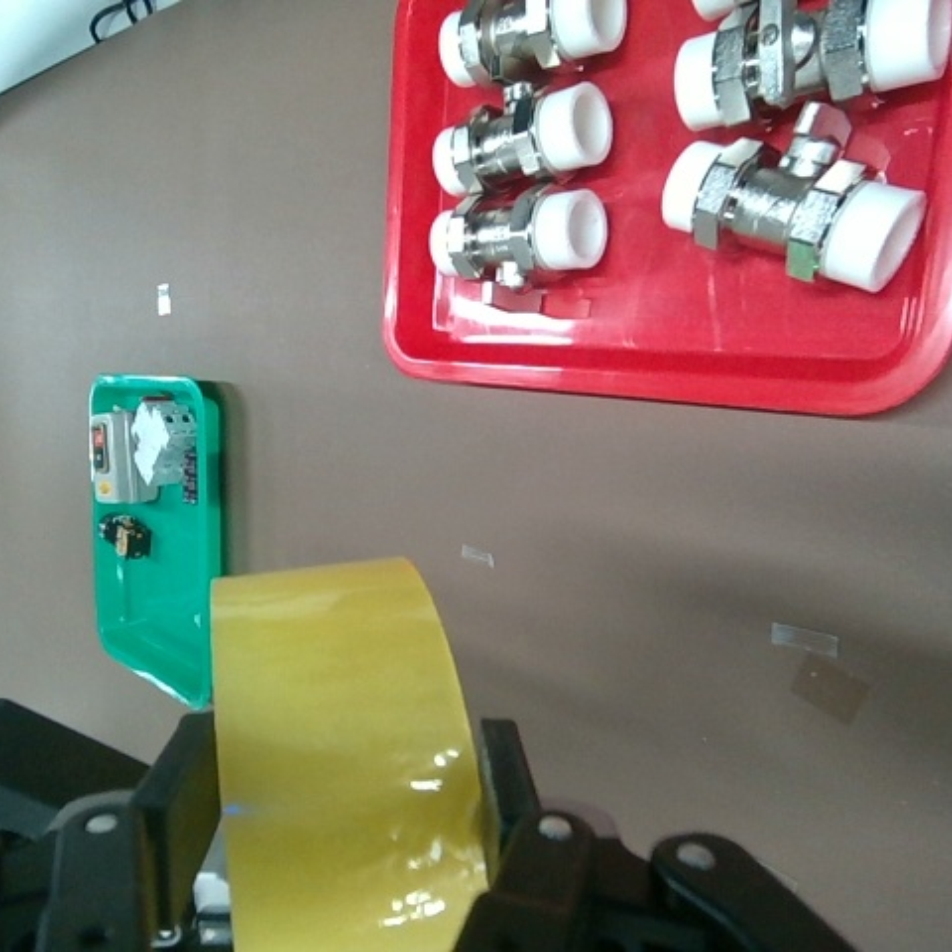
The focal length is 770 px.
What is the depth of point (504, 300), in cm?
46.0
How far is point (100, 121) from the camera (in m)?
0.889
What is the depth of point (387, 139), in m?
0.553
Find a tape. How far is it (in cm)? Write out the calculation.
Pixel: (340, 734)
Endpoints: (219, 768), (476, 751)
Span in pixels = sqrt((476 - 219)^2 + (768 - 751)^2) = 258 px
Physical span ≈ 4.8 cm
Distance = focal length * physical span / span in pixels = 770 * 4.8 / 258 = 14.3 cm
